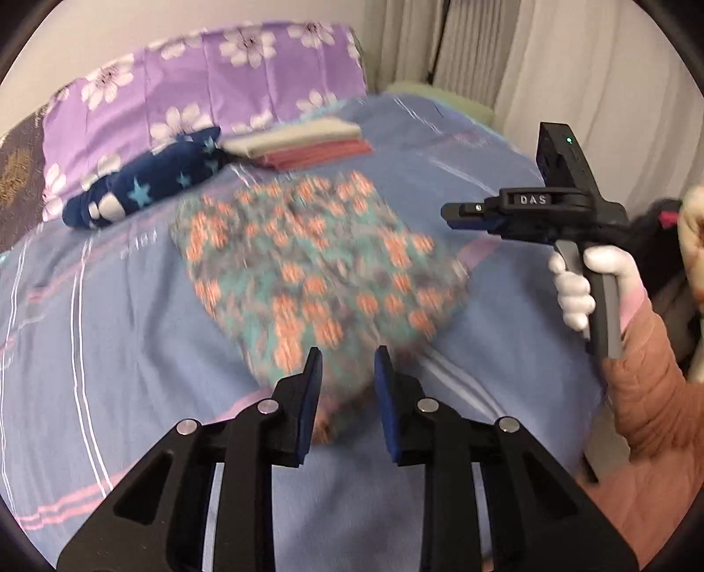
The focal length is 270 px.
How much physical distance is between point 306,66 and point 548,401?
4.276ft

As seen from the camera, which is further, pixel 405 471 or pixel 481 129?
pixel 481 129

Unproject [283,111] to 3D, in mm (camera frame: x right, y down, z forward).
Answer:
(-257, -695, 891)

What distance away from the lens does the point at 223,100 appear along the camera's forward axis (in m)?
0.753

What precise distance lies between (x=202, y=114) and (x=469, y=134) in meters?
0.918

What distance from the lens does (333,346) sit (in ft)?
0.646

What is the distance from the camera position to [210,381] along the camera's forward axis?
18.7cm

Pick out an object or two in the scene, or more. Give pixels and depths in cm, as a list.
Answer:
- purple flowered pillow (185, 93): 65.8 cm

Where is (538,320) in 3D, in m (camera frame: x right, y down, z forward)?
(0.214, 0.039, 0.247)

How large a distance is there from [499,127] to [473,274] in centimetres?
103.0

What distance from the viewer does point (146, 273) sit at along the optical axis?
10.06 inches

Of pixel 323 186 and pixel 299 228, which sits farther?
pixel 323 186

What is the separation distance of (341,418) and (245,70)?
1.166 meters

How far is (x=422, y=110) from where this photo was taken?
2.399 feet

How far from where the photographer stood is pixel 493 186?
0.416 meters

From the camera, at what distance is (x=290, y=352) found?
0.632 feet

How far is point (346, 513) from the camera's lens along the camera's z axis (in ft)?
0.426

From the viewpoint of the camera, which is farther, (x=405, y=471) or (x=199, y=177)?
(x=199, y=177)
